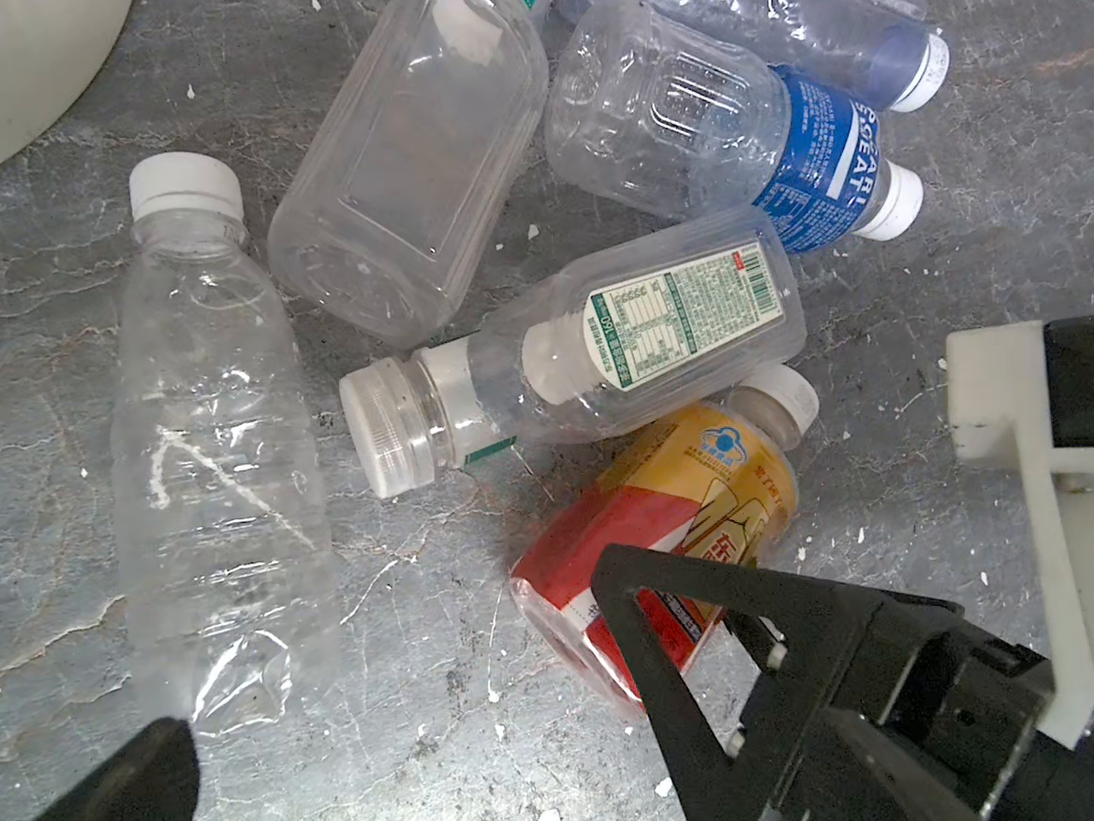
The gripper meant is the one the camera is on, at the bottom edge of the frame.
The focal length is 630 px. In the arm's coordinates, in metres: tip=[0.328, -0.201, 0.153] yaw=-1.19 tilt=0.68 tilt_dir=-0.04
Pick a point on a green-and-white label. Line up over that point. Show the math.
Green-and-white label: at (657, 318)
Spot straight below the gripper: (375, 612)
Gap right in the image ≈ 0.080 m
Gap up in the image ≈ 0.092 m
Image right, in the arm's axes = (cos(yaw), sin(yaw)) = (cos(-1.19), sin(-1.19)) = (0.372, -0.928)
Image up, in the arm's axes = (-sin(yaw), cos(yaw)) = (0.928, 0.372)
Move = gap right × image right + gap up × image up = 0.080 × (0.372, -0.928) + 0.092 × (0.928, 0.372) = (0.115, -0.040) m
Target = tip + move = (0.328, -0.201) + (0.115, -0.040) = (0.443, -0.241) m
Distance to move = √(0.115² + (-0.040)²) = 0.122 m
Already lined up (within 0.02 m)? 0.122 ≥ 0.02, so no
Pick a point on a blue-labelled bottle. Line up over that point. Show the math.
Blue-labelled bottle: at (688, 130)
Spot straight below the gripper: (375, 612)
Gap right in the image ≈ 0.096 m
Gap up in the image ≈ 0.157 m
Image right, in the arm's axes = (cos(yaw), sin(yaw)) = (cos(-1.19), sin(-1.19)) = (0.372, -0.928)
Image up, in the arm's axes = (-sin(yaw), cos(yaw)) = (0.928, 0.372)
Move = gap right × image right + gap up × image up = 0.096 × (0.372, -0.928) + 0.157 × (0.928, 0.372) = (0.181, -0.031) m
Target = tip + move = (0.328, -0.201) + (0.181, -0.031) = (0.509, -0.232) m
Distance to move = √(0.181² + (-0.031)²) = 0.184 m
Already lined up (within 0.02 m)? 0.184 ≥ 0.02, so no
